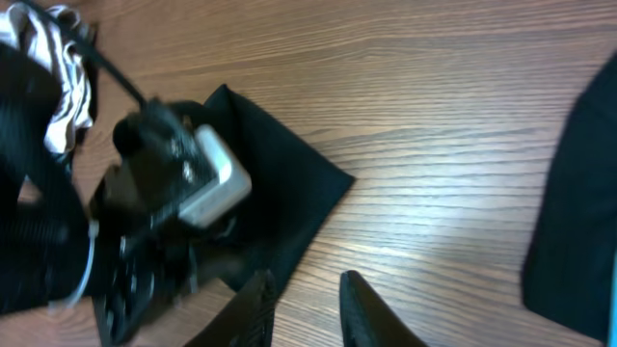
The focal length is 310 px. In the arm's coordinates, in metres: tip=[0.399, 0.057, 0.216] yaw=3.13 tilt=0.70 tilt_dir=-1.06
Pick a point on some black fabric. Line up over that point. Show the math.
Black fabric: pixel (569, 264)
Where the gripper would land: (397, 243)
Error right in the picture ≈ 0.128 m
Error up in the picture ≈ -0.012 m
Picture right, in the arm's axes = (cos(yaw), sin(yaw)) = (cos(3.13), sin(3.13)) = (-1.000, 0.012)
Picture up, in the arm's axes = (-sin(yaw), cos(yaw)) = (-0.012, -1.000)
Move = error right × picture right + error up × picture up = 0.128 × (-1.000, 0.012) + (-0.012) × (-0.012, -1.000) = (-0.128, 0.014) m
New position = tip + move = (0.399, 0.057) + (-0.128, 0.014) = (0.271, 0.071) m
Length of the move = √((-0.128)² + 0.014²) = 0.129 m
Lined up before the move (within 0.02 m)? 0.129 ≥ 0.02, so no
